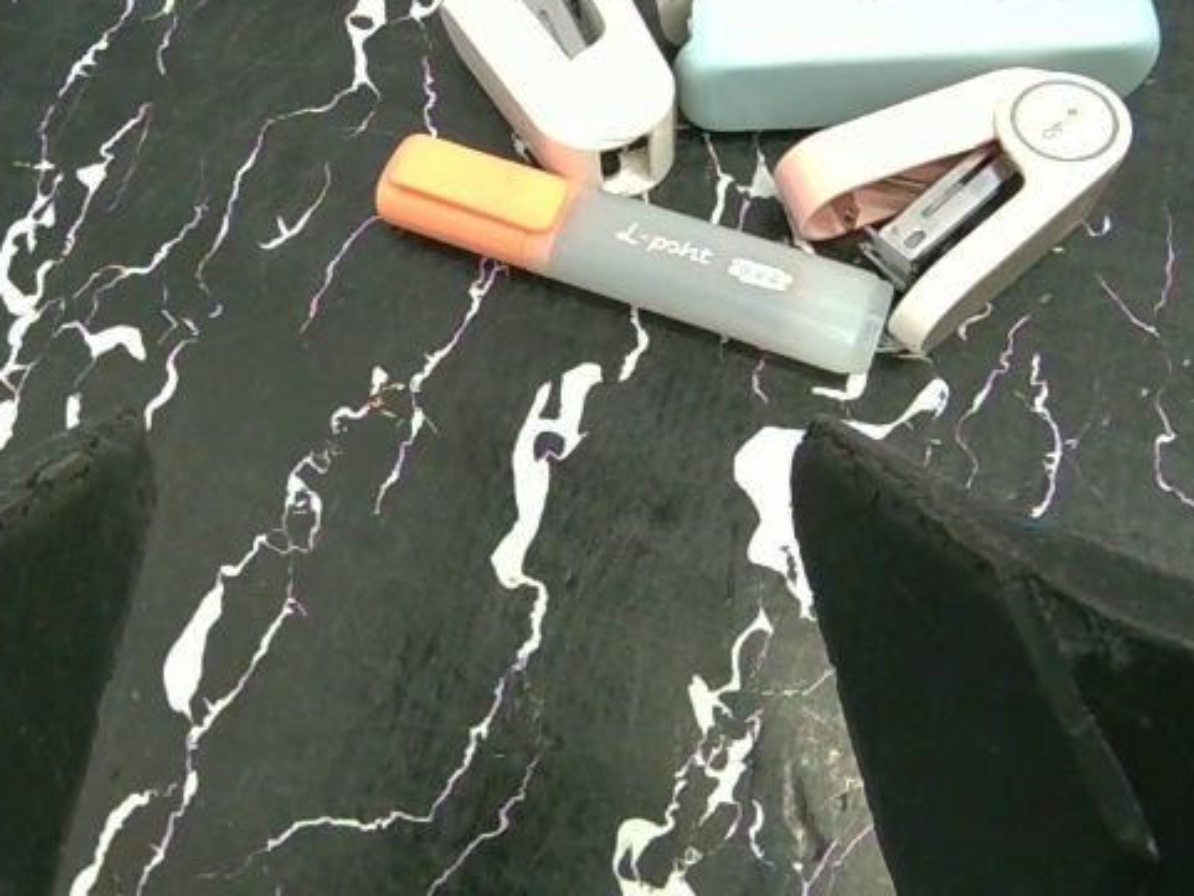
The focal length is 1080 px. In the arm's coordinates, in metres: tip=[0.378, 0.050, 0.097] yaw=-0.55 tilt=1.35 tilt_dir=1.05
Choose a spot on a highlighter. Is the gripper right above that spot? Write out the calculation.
Highlighter: at (619, 249)
Where the gripper would land: (525, 574)
Error right in the picture ≈ 0.023 m
Error up in the picture ≈ 0.067 m
Picture right, in the arm's axes = (cos(yaw), sin(yaw)) = (cos(-0.55), sin(-0.55)) = (0.853, -0.523)
Picture up, in the arm's axes = (-sin(yaw), cos(yaw)) = (0.523, 0.853)
Move = error right · picture right + error up · picture up = 0.023 · (0.853, -0.523) + 0.067 · (0.523, 0.853) = (0.055, 0.045) m
Goal = tip + move = (0.378, 0.050) + (0.055, 0.045) = (0.433, 0.095) m
Length of the move = √(0.055² + 0.045²) = 0.071 m
Lined up (within 0.02 m)? 0.071 ≥ 0.02, so no
